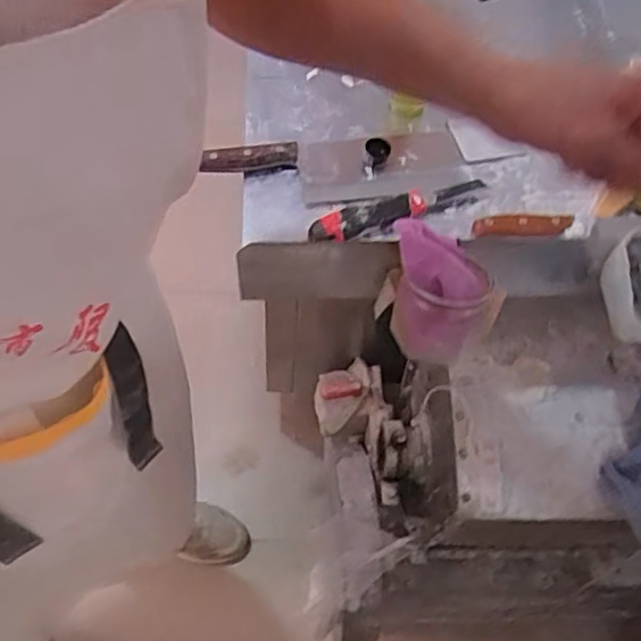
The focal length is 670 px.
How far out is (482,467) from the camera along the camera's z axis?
0.783 metres

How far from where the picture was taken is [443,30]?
1.519 ft

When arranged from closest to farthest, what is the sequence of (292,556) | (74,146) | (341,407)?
(74,146) → (341,407) → (292,556)

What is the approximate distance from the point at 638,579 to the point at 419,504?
1.547 ft

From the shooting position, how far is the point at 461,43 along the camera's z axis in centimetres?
45.9

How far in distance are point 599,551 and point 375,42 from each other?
0.876 meters

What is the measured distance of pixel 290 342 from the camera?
1179 millimetres

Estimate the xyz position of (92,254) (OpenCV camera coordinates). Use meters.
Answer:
(-0.106, -0.031, 0.312)

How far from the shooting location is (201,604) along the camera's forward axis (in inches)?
54.14

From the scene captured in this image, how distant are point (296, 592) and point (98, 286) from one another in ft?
3.920

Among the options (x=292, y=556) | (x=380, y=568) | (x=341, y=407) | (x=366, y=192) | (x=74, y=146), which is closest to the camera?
(x=74, y=146)

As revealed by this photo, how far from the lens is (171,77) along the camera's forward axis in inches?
11.09

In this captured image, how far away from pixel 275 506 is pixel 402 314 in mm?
881

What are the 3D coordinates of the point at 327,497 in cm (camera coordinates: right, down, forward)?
(1.6, 38.3, 144.7)

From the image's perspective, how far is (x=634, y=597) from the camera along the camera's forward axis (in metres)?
1.220

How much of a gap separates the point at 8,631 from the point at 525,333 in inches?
26.95

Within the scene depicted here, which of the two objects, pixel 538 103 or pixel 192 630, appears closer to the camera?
pixel 538 103

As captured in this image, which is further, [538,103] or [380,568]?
[380,568]

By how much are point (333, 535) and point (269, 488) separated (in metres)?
0.415

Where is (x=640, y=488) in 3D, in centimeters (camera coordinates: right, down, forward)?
(35.9, 18.8, 74.9)

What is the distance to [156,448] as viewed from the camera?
25.32 inches

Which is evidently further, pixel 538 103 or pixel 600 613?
pixel 600 613

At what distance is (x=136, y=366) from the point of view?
51.8 cm
